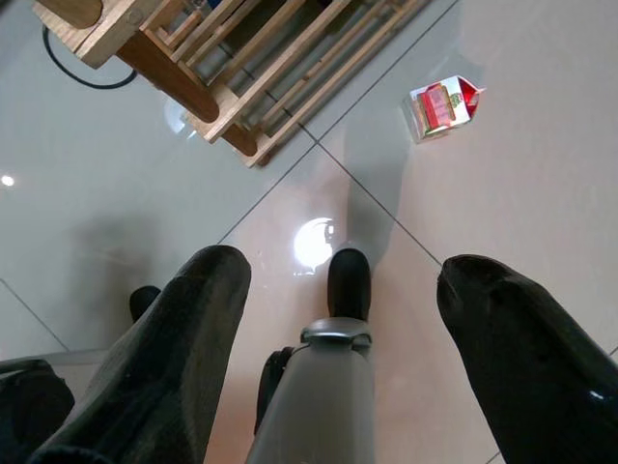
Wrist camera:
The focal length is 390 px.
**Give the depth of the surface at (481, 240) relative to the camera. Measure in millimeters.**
613 mm, roughly.

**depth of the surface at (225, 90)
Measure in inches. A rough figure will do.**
15 in.

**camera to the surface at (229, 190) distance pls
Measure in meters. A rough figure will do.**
I'd say 0.66 m.

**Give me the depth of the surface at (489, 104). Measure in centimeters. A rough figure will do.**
61 cm or so.

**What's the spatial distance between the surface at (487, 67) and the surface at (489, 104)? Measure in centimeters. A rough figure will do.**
6 cm

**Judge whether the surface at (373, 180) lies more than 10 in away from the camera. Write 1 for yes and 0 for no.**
1

